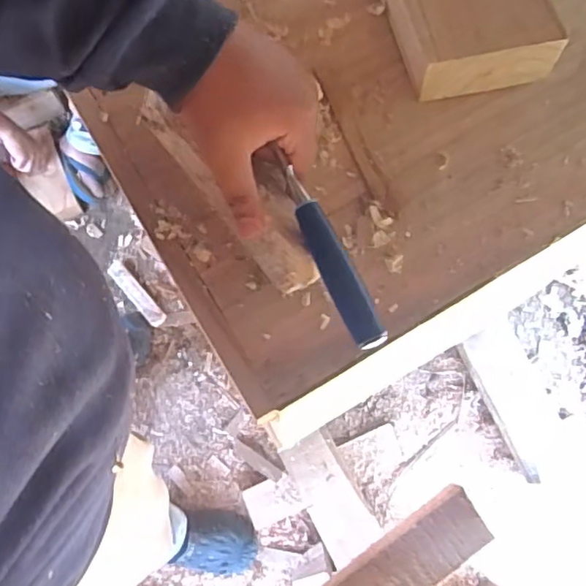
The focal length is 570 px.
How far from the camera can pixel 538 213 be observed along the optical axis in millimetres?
468

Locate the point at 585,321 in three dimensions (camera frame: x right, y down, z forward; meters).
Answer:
(0.703, 0.069, 1.378)

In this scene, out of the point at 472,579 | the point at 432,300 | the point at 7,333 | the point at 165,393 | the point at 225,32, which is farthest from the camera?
the point at 165,393

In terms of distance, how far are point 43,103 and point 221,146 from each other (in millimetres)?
1268

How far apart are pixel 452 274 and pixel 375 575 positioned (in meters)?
0.22

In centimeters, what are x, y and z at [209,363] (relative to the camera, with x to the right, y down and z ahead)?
(-19.6, 16.5, 134.4)

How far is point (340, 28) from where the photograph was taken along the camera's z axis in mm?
518

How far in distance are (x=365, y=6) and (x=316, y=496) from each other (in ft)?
3.18

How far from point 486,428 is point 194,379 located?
2.218 feet

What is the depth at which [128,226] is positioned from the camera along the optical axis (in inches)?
56.51

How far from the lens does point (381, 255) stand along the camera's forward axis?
454mm

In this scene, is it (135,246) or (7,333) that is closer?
(7,333)

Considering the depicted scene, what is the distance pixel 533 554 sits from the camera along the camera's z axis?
1.19m

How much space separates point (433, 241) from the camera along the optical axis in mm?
458

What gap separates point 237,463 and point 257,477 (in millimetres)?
54

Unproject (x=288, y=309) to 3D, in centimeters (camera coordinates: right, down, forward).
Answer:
(-0.4, 1.3, 44.1)

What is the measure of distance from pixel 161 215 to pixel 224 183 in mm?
89

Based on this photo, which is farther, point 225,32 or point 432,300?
point 432,300

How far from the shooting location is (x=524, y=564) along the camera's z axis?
117.7cm

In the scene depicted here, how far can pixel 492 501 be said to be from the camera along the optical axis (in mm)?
1229

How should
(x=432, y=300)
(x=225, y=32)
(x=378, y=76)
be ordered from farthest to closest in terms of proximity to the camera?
(x=378, y=76), (x=432, y=300), (x=225, y=32)

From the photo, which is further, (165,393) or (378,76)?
(165,393)

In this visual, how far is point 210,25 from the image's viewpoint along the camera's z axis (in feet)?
1.20
